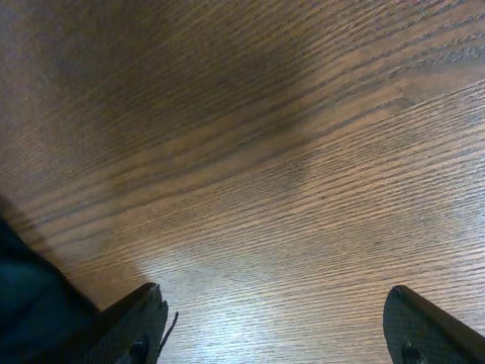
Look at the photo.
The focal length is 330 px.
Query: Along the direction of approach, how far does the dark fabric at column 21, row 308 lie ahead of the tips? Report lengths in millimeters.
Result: 94 millimeters.
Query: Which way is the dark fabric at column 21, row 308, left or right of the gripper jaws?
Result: Left.
